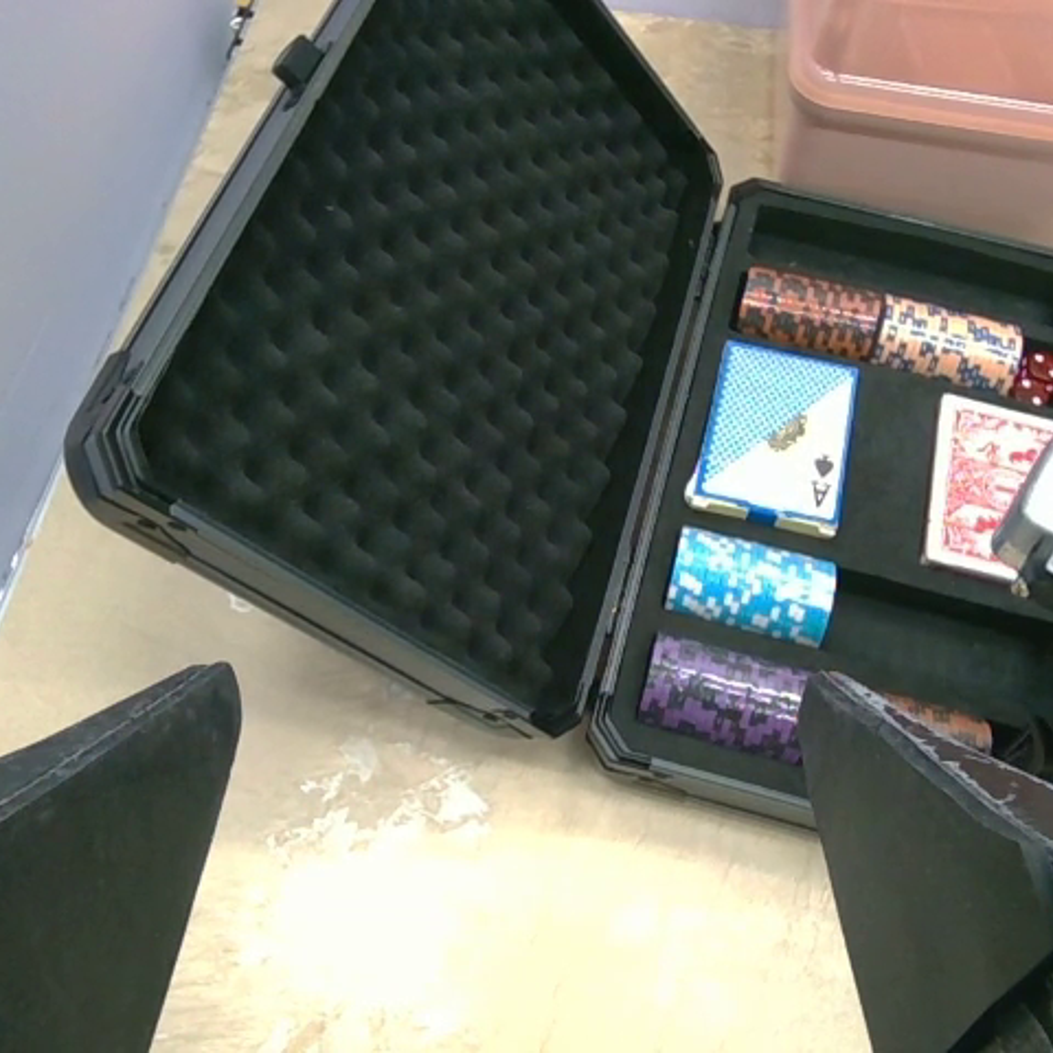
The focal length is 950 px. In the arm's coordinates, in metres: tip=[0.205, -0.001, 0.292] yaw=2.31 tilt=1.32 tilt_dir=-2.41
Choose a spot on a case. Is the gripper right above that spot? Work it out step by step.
Case: pixel (393, 415)
Spot straight below the gripper: (520, 900)
Error right in the picture ≈ -0.051 m
Error up in the picture ≈ 0.160 m
Picture right, in the arm's axes = (cos(yaw), sin(yaw)) = (cos(2.31), sin(2.31)) = (-0.674, 0.739)
Picture up, in the arm's axes = (-sin(yaw), cos(yaw)) = (-0.739, -0.674)
Move = error right · picture right + error up · picture up = -0.051 · (-0.674, 0.739) + 0.160 · (-0.739, -0.674) = (-0.084, -0.146) m
New position = tip + move = (0.205, -0.001) + (-0.084, -0.146) = (0.121, -0.147) m
Distance to move = √((-0.084)² + (-0.146)²) = 0.168 m
Lined up (within 0.02 m)? 0.168 ≥ 0.02, so no
